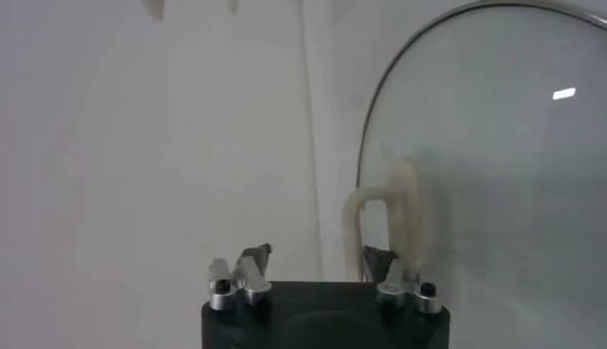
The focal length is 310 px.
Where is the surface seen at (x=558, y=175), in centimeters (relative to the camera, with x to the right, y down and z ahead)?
(11.1, 0.0, 13.5)

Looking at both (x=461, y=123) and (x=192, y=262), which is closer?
(x=461, y=123)

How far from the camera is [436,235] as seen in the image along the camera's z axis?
22.0cm

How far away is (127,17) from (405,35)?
470mm

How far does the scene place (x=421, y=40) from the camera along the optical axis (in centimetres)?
21.0

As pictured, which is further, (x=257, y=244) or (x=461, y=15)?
(x=257, y=244)

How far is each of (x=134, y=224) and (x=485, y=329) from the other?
1.624ft

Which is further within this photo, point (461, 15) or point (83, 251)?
point (83, 251)

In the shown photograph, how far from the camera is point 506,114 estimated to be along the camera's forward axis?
0.155m

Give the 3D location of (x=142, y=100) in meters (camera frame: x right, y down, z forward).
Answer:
(-0.262, -0.122, 0.499)

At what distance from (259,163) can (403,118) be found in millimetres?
327

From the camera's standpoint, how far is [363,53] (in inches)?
11.79

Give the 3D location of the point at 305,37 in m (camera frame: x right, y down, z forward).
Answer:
(0.001, -0.230, 0.518)

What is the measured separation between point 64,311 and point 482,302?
1.915ft

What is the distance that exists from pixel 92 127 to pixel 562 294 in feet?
1.921

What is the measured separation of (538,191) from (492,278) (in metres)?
0.059

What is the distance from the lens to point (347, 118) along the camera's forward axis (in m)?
0.365

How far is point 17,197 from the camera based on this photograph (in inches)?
18.57

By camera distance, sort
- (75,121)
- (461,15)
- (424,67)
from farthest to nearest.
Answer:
(75,121)
(424,67)
(461,15)

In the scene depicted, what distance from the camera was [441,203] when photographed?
210 mm

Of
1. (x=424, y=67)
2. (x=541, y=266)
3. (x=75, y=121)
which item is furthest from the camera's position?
(x=75, y=121)

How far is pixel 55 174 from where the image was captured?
48.0 cm

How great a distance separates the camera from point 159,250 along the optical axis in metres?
0.504
